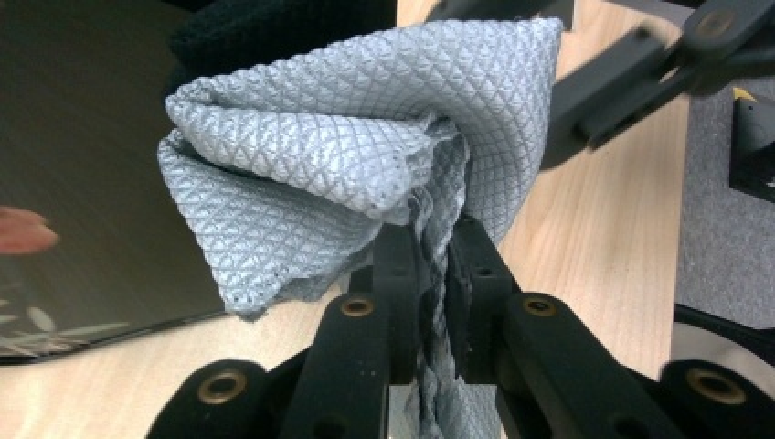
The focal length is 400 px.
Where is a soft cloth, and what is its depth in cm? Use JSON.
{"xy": [346, 139], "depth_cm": 7.3}
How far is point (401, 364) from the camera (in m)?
0.075
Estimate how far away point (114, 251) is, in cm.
11.8
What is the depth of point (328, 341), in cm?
6.3
